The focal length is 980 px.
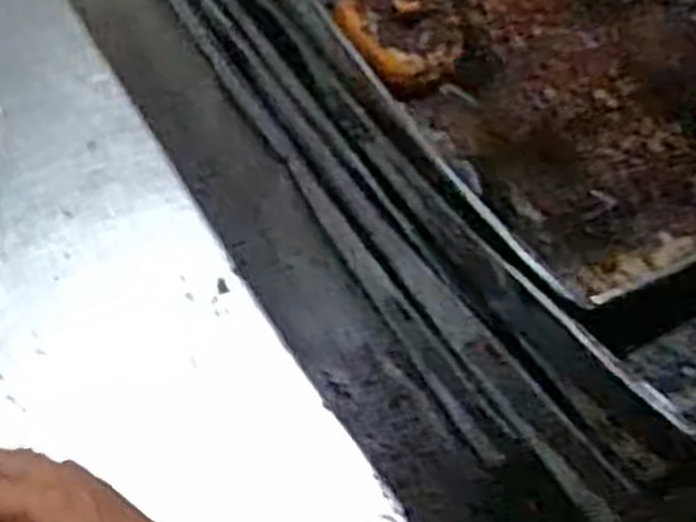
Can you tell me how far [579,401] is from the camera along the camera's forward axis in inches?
25.92

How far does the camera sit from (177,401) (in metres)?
0.76

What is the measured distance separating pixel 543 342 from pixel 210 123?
407 mm

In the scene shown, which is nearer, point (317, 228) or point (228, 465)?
point (228, 465)

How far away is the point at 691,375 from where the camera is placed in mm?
698

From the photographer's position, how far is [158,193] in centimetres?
84.0

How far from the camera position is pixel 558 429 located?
0.69 metres

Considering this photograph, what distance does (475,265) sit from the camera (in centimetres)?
67.7

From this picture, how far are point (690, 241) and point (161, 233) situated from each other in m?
0.39

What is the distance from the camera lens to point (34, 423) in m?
0.72

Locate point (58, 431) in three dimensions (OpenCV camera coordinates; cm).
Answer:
(-22.1, 13.0, 72.2)

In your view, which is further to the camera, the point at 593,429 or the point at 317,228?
the point at 317,228

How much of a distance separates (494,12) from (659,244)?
214 mm

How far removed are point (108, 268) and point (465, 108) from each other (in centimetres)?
29.8

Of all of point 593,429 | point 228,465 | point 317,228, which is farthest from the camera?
point 317,228

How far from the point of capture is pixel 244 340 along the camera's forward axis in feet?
2.60

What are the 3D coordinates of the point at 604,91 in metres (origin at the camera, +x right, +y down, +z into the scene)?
(0.181, -0.123, 0.817)

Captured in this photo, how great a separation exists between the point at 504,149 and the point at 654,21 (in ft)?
0.63

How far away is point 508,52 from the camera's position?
0.81m

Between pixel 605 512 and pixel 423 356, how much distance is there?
0.563 feet

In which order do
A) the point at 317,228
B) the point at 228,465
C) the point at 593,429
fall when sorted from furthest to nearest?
the point at 317,228 > the point at 228,465 > the point at 593,429

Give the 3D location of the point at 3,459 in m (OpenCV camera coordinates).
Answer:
(-0.184, 0.106, 0.498)

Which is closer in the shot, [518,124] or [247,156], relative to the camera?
[518,124]
